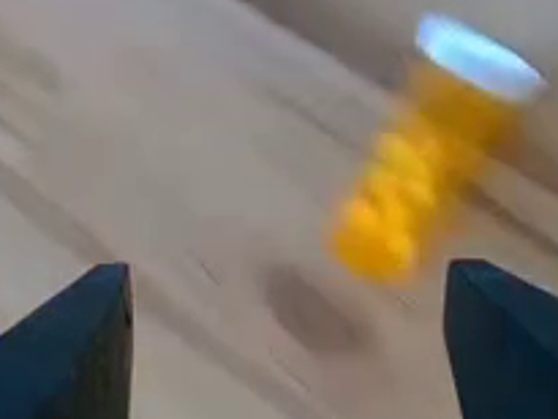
Q: What is the depth value of the spot at x=333, y=257? (Unit: inches) Roughly is fine. Answer in a sentence.
A: Its depth is about 10 inches.
Q: What is the depth value of the spot at x=431, y=123? (Unit: inches) Roughly is fine. Answer in a sentence.
A: Its depth is about 9 inches.
Q: What is the depth value of the spot at x=445, y=58? (Unit: inches) Roughly is fine. Answer in a sentence.
A: Its depth is about 9 inches.
